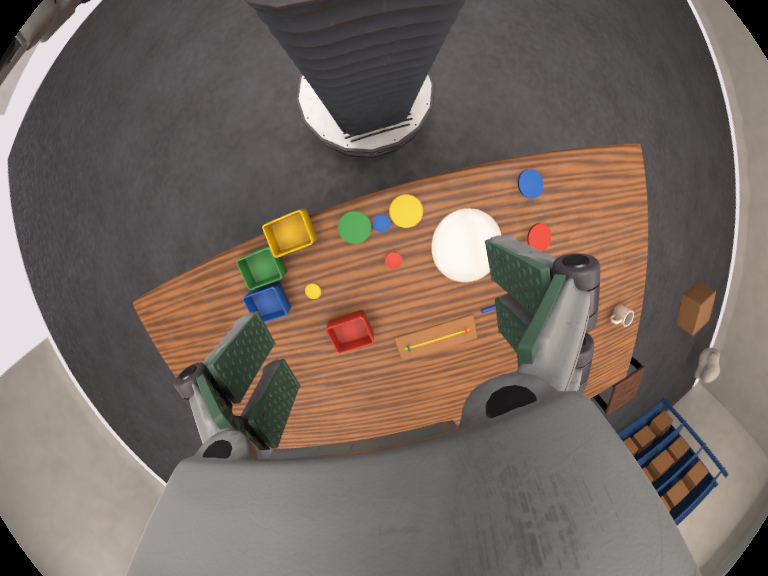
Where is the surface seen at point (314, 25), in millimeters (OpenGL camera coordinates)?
(-86, 326, -212)

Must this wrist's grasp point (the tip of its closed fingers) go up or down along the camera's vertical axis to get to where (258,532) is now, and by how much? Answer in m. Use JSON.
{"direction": "down", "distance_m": 0.016}

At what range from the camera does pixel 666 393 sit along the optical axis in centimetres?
227.4

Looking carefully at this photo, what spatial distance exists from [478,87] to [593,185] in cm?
96.3

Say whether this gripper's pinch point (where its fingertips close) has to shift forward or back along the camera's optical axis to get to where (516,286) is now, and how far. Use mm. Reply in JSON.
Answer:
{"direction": "back", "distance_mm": 35}

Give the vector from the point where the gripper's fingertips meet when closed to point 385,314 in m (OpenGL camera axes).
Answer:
(0.005, -0.050, -0.546)

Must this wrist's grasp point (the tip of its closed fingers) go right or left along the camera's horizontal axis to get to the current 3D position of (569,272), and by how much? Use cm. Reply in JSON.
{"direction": "right", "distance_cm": 5.3}

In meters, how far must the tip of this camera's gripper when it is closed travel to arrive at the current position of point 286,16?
0.363

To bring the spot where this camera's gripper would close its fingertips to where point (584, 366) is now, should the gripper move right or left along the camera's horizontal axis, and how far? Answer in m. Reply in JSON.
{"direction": "right", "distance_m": 0.070}

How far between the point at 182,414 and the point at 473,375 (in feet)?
9.051

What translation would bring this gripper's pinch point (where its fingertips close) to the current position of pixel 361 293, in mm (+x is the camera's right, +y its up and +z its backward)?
(-53, 4, -523)

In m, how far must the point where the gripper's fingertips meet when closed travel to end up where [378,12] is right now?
0.374

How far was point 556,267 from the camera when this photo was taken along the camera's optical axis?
0.068m

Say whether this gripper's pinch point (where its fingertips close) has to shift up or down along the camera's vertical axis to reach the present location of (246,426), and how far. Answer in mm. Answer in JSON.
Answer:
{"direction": "down", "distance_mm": 40}

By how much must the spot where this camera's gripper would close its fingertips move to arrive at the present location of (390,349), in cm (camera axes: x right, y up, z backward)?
(1.9, -14.9, -58.5)

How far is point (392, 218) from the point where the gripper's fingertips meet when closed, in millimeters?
482

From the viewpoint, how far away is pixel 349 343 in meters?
0.686

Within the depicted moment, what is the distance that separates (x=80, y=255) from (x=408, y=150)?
2.947 m

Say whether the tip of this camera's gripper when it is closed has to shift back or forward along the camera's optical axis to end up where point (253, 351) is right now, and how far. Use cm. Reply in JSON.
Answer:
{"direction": "back", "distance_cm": 1.8}

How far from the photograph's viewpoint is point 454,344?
705mm
